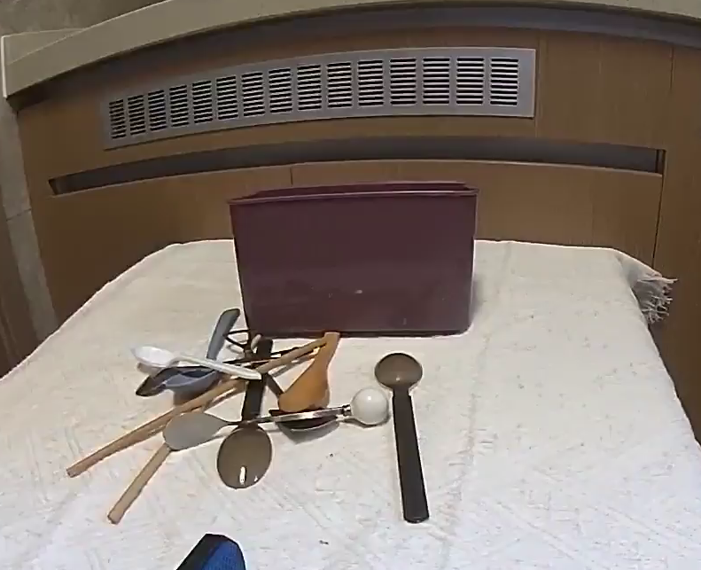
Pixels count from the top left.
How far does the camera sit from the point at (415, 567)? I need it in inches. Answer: 8.4 in or so.
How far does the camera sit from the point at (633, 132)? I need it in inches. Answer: 21.2 in or so.
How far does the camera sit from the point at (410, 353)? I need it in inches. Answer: 15.5 in or so.
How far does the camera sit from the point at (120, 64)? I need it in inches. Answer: 27.3 in or so.
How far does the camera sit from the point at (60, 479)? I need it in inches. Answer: 11.7 in or so.
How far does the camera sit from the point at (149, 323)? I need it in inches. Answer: 19.7 in or so.
